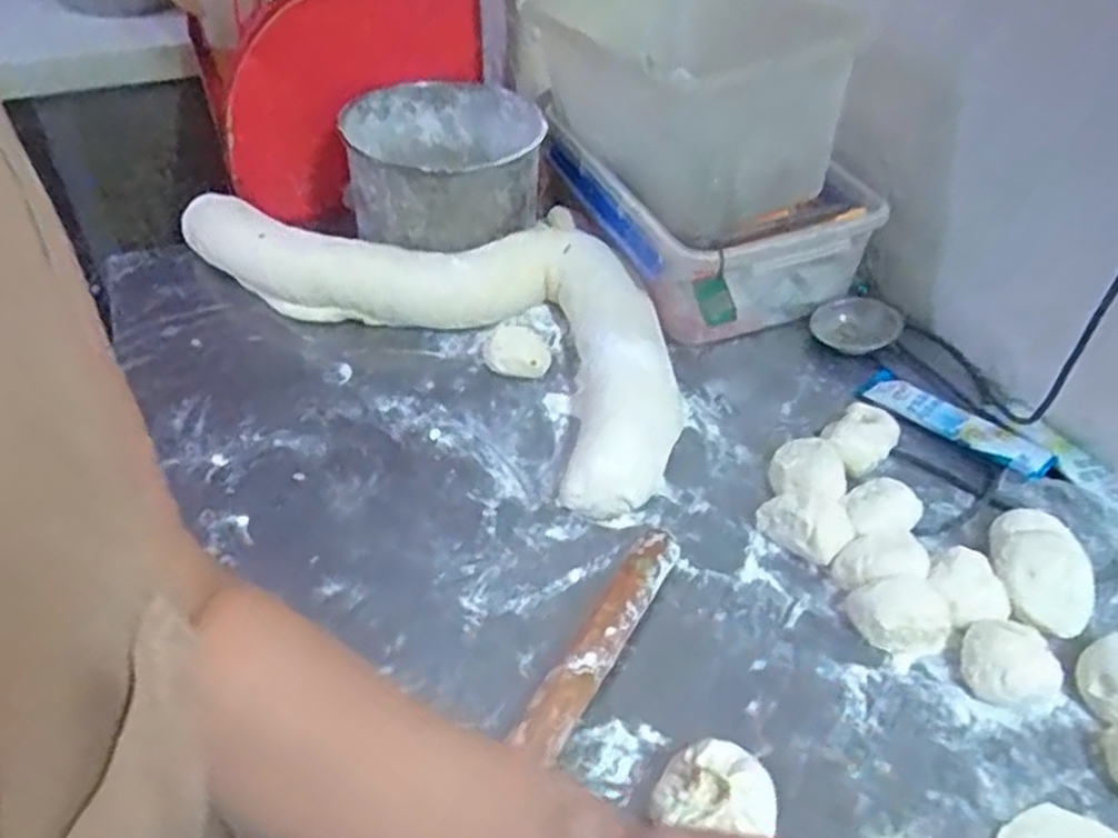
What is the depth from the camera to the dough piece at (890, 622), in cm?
62.9
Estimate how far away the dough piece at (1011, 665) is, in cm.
60.3
